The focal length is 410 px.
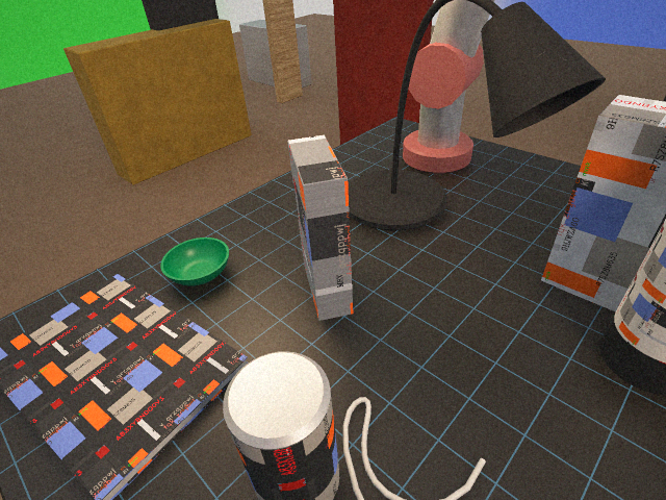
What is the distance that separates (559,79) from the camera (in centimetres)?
31.5

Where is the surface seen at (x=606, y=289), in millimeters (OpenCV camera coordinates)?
(288, 41, 433)

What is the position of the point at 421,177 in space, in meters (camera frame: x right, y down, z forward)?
(0.142, -0.115, 0.653)

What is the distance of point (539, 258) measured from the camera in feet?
1.682

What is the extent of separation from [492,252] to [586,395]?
206 millimetres

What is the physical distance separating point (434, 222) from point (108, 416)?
451mm

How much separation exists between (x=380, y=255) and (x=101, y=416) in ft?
1.139

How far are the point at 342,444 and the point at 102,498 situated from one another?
0.617ft

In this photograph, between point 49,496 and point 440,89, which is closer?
point 49,496

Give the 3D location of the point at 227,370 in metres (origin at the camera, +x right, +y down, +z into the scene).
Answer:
(-0.102, 0.116, 0.396)

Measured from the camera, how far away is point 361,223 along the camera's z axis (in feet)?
1.924

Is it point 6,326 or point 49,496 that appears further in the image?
point 6,326

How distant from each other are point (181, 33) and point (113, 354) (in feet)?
6.533

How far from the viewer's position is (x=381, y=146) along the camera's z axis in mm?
793

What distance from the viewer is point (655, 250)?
0.324 metres

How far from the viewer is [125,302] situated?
47.8cm

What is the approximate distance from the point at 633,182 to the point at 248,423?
0.378 m

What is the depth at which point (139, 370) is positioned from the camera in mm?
402

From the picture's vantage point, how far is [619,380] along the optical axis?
1.234 feet

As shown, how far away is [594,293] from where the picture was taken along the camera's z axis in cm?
44.4

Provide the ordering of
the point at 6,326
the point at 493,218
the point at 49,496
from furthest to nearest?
the point at 493,218 > the point at 6,326 > the point at 49,496

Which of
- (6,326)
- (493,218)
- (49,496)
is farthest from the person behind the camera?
(493,218)
